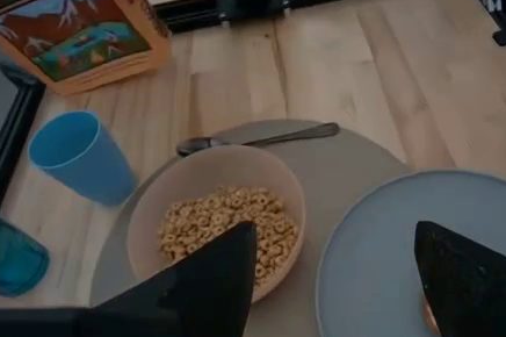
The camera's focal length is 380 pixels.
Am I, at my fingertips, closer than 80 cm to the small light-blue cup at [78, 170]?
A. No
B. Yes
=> B. Yes
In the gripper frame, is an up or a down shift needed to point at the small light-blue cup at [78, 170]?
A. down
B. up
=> A. down
